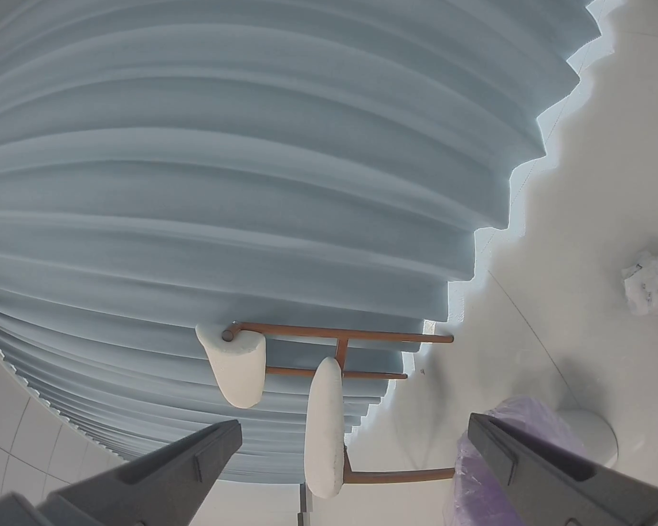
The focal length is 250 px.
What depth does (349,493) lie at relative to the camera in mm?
1283

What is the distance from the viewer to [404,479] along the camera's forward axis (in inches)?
16.58

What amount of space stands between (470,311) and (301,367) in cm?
64.0

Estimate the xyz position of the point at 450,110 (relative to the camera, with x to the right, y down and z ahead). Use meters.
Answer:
(0.244, -0.332, 0.451)

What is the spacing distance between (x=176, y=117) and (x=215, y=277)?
1.285ft

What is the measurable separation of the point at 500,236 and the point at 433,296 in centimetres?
28.4

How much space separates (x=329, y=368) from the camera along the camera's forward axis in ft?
2.002

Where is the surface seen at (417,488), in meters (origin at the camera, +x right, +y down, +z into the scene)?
(0.327, 0.866, 0.675)

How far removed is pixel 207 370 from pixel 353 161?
0.938 meters

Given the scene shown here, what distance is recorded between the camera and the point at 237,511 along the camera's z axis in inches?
90.42

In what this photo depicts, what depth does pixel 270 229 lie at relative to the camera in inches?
22.70

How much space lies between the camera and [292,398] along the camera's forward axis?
3.366 ft

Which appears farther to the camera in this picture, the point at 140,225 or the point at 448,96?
the point at 140,225

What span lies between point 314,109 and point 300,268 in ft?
1.290

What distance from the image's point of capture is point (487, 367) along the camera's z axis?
565 mm

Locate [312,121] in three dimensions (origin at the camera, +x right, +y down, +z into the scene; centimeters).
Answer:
(-3.6, -27.3, 45.5)

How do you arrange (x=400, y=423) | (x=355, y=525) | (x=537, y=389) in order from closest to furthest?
(x=537, y=389) < (x=400, y=423) < (x=355, y=525)

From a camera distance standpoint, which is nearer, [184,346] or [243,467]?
[184,346]

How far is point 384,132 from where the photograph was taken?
1.604 feet

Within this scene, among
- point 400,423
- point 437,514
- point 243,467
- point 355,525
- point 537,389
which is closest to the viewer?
point 537,389

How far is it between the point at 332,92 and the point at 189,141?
0.289 meters

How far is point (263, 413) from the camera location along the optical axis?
113.5cm
